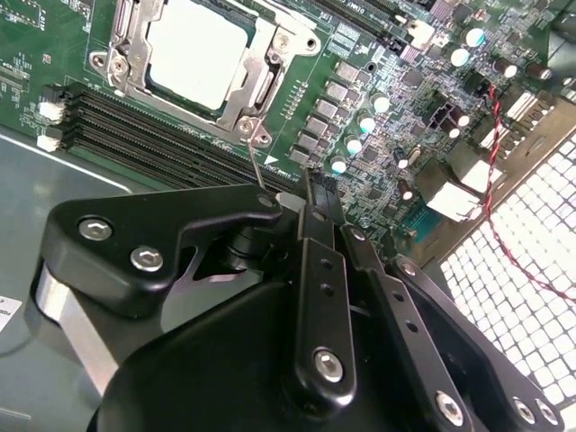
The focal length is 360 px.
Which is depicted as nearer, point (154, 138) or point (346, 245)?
point (346, 245)

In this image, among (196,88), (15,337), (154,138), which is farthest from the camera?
(154,138)

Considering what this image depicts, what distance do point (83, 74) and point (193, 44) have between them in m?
0.067

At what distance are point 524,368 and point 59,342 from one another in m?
0.155

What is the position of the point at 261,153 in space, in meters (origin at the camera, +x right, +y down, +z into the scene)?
(-0.015, -0.035, 0.208)

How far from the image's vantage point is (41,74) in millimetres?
189

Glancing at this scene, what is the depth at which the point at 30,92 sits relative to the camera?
0.194 meters

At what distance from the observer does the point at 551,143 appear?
0.531ft

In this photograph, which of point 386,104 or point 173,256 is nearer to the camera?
point 173,256

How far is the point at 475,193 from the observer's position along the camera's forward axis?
0.185 meters

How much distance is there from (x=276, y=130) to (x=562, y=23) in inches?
5.63

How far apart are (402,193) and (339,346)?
0.502 feet

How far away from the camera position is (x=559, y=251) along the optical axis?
0.458 ft

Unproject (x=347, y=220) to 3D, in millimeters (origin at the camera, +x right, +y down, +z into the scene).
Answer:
(40, 4, 232)

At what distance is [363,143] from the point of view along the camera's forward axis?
0.201 meters

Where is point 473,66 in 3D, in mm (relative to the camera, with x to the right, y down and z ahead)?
(92, -73, 175)

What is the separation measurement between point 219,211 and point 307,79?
11.1 cm

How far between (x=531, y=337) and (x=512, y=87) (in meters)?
0.119

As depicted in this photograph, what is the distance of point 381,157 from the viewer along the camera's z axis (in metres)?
0.206

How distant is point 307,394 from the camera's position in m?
0.060

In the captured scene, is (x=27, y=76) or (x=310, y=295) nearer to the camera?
(x=310, y=295)

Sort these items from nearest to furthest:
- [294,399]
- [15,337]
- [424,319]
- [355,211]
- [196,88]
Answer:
[294,399] → [424,319] → [15,337] → [196,88] → [355,211]

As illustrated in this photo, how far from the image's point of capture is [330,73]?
180 mm
